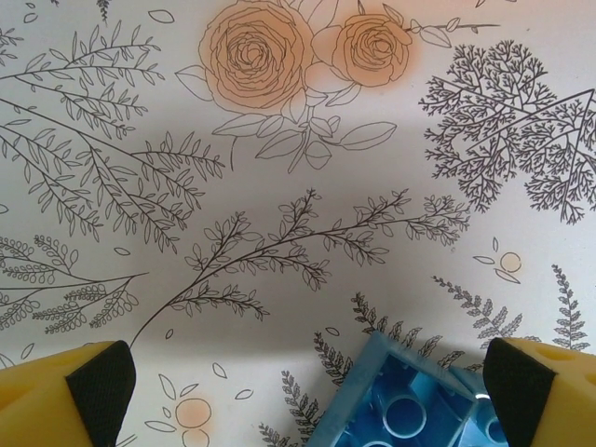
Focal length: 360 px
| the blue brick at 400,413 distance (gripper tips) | 0.040 m |
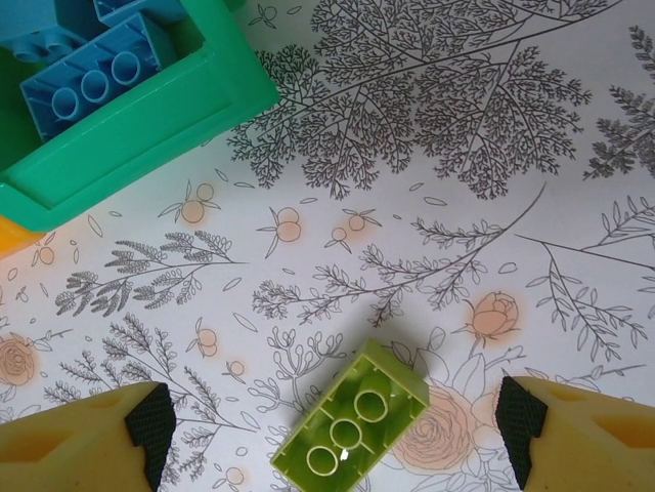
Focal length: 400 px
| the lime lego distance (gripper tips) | 0.077 m |
